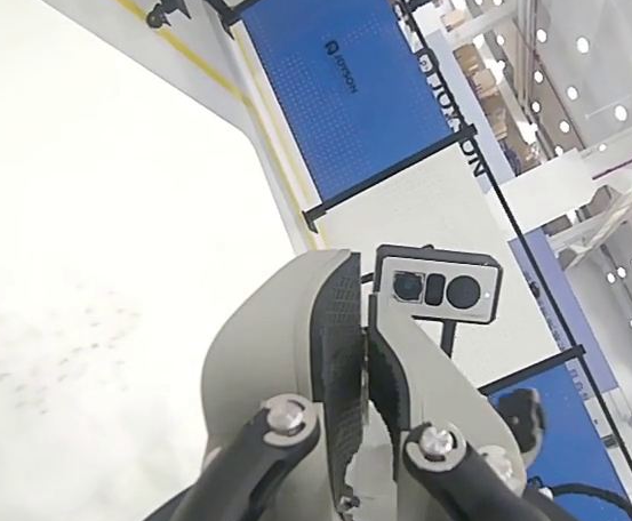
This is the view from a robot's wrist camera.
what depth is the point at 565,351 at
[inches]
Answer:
I'd say 120.4in.
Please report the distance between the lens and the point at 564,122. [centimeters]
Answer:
That's 750.1cm.
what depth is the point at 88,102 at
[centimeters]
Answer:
48.5cm or so.
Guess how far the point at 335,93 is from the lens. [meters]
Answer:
The camera is 3.669m from the point at 335,93.
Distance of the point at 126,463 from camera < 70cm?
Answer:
yes
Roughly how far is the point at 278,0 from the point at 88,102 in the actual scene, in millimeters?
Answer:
Looks like 3757mm.
